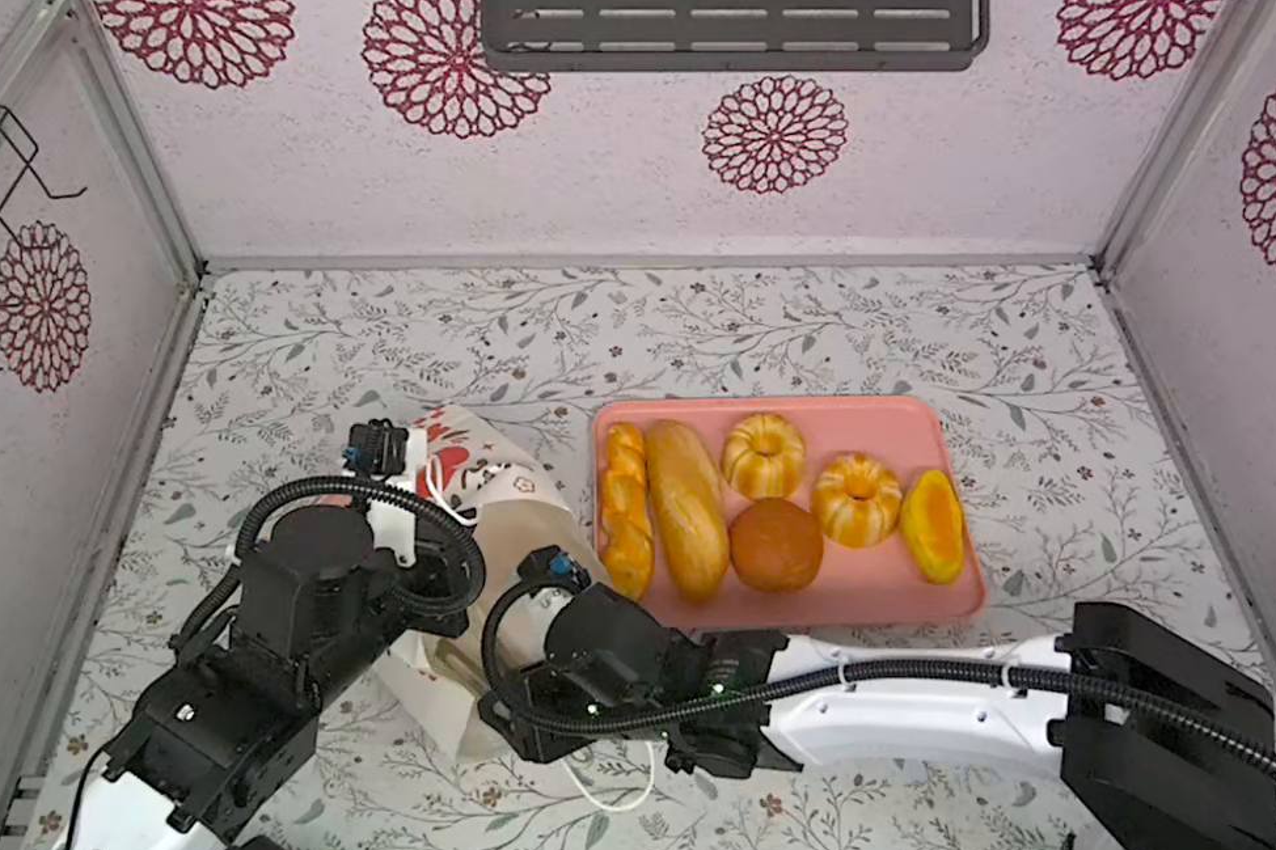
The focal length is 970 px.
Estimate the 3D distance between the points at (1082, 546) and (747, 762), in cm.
56.3
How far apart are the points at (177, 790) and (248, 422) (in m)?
0.646
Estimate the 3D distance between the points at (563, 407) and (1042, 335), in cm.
58.4
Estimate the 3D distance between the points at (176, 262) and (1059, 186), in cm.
111.2
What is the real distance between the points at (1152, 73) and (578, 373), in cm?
72.6
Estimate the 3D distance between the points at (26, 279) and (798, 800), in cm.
86.8
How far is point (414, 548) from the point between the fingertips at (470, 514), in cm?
10.5
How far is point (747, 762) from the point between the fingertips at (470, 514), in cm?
27.2
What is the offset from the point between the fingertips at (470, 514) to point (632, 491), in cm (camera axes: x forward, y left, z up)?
25.5, -12.9, -1.9
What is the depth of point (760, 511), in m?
0.992
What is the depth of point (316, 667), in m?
0.561
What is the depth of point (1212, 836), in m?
0.437
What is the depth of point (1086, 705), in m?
0.485
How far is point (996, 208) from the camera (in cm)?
124.1
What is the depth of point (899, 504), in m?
0.977
